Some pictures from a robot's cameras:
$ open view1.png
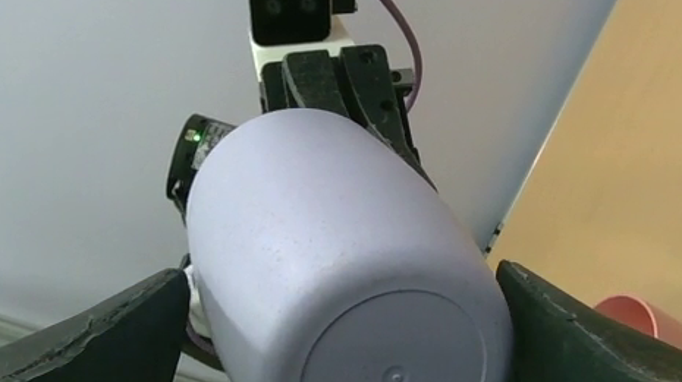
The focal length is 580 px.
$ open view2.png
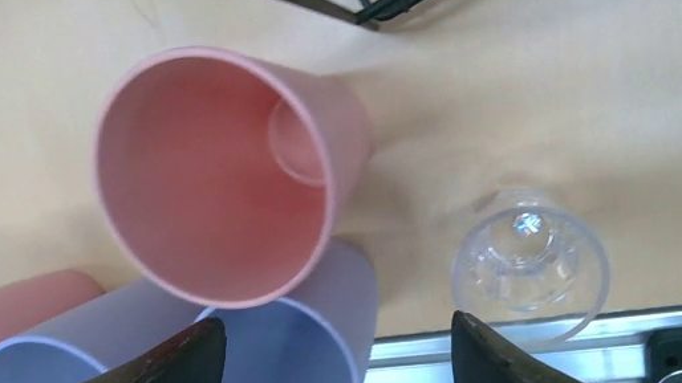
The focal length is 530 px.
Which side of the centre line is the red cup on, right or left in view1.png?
Right

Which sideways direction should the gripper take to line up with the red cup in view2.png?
Left

